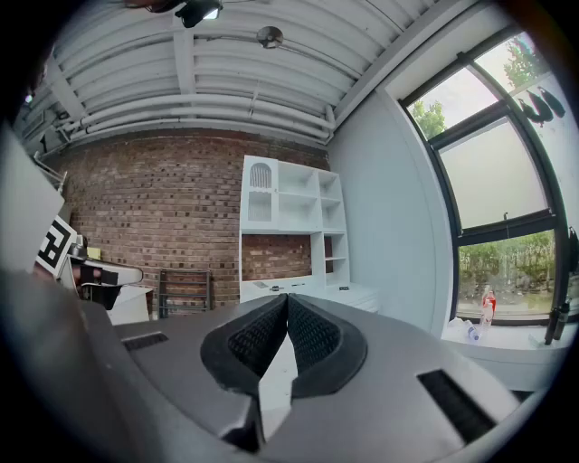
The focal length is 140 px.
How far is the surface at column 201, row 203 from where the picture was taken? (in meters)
1.19 meters

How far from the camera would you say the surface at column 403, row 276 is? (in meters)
0.85 meters

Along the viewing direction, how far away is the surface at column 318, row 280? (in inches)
49 inches

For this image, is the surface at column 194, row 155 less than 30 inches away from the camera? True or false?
false

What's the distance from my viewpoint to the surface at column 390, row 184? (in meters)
1.00 meters

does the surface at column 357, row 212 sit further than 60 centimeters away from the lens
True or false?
true

